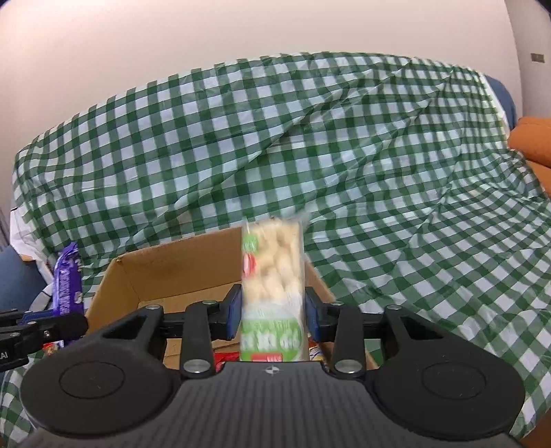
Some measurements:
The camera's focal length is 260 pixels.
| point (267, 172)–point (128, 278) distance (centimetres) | 38.8 |
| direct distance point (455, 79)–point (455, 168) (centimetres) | 36.7 |
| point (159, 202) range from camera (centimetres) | 56.2 |
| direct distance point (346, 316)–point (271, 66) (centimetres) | 65.8 |
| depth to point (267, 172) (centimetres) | 60.4 |
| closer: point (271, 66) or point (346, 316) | point (346, 316) |
